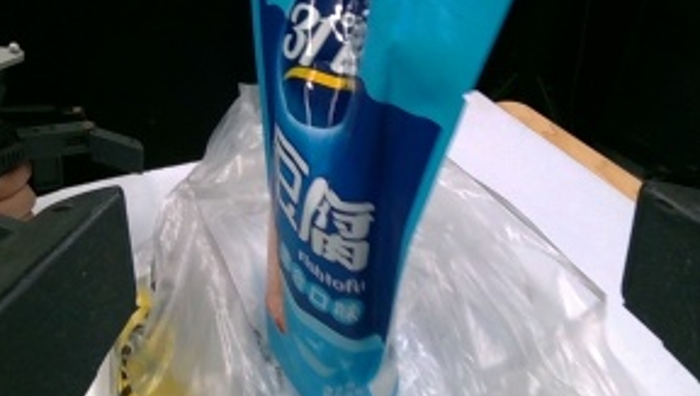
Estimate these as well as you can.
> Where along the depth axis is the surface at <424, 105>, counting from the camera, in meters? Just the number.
0.165
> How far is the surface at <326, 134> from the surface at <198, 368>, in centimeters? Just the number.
12.9
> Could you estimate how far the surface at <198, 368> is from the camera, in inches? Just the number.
9.9
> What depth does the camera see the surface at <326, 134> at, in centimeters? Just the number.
21.4
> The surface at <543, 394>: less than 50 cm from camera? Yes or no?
Yes.
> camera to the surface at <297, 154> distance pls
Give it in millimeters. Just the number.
225
